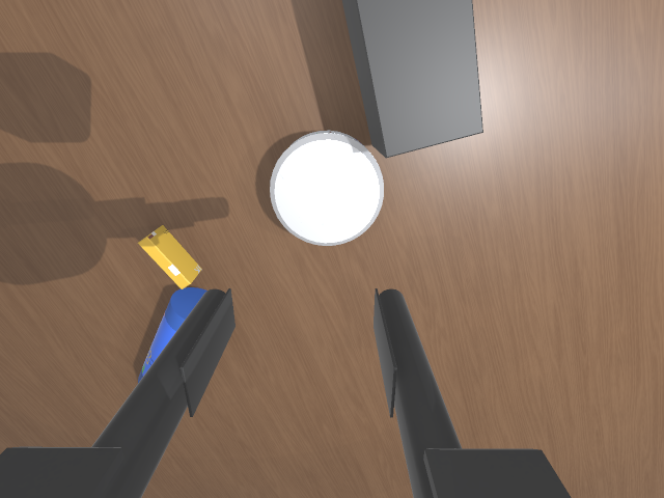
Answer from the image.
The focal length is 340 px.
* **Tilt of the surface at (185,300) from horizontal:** 90°
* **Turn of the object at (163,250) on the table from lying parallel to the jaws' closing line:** 57°
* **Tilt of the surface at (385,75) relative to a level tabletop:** 0°
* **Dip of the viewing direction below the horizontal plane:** 67°
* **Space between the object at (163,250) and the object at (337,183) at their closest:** 95 mm
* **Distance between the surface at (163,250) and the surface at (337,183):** 152 mm
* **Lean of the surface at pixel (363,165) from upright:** 89°
